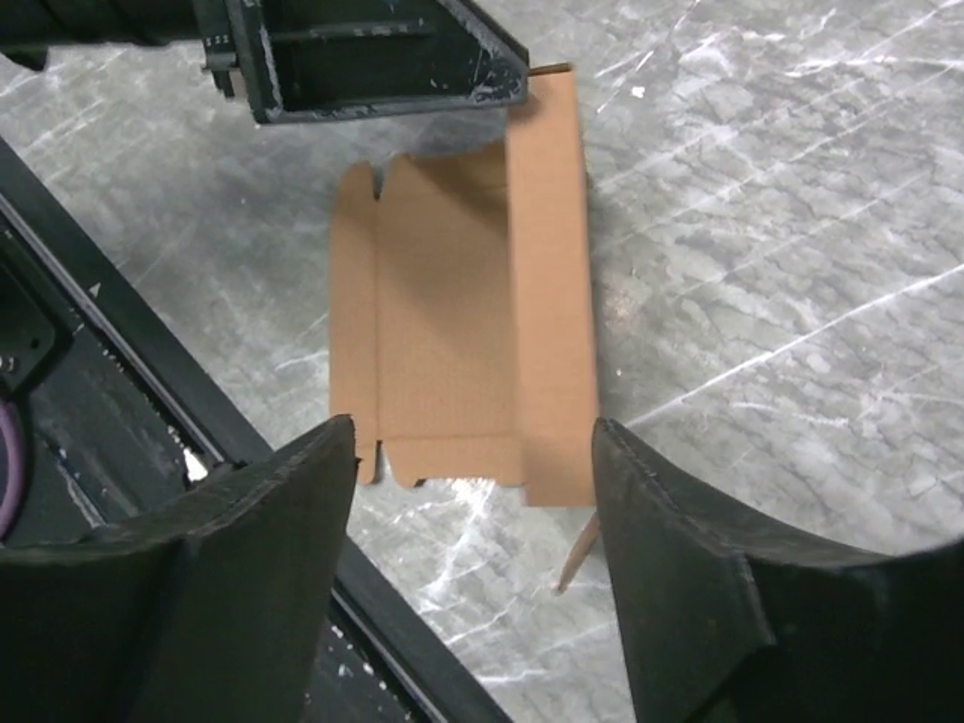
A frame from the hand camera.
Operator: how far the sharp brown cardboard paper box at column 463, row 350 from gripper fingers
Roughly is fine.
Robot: 0.14m
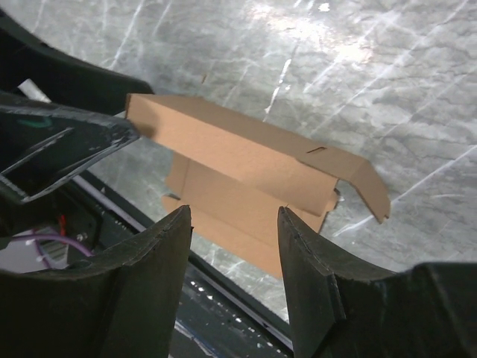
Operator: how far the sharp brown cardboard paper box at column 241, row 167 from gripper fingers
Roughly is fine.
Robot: 0.03m
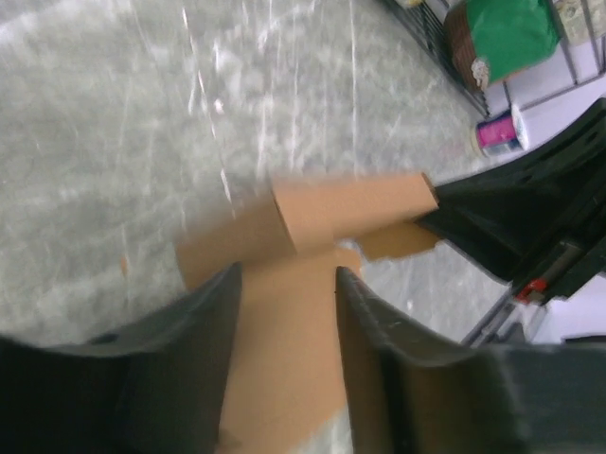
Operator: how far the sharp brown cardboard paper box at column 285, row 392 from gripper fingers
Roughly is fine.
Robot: 0.11m
